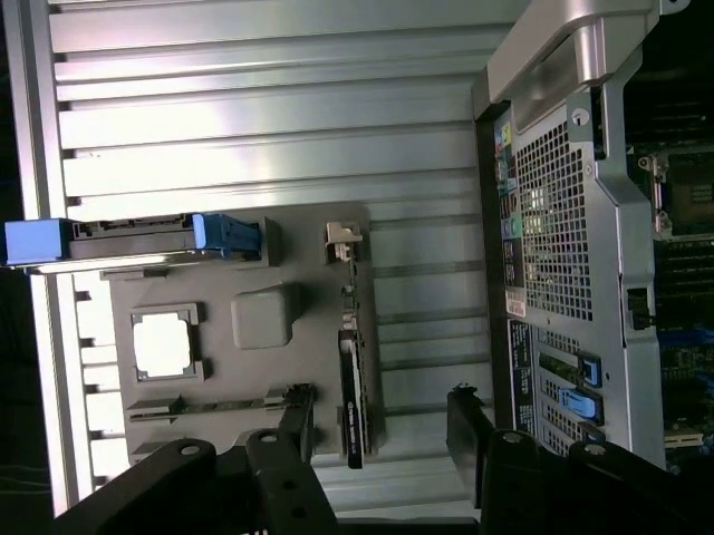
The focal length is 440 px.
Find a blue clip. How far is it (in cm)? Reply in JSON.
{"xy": [221, 233], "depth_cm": 21.9}
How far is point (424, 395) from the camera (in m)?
0.37
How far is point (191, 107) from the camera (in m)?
0.37
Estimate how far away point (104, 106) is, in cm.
36.8
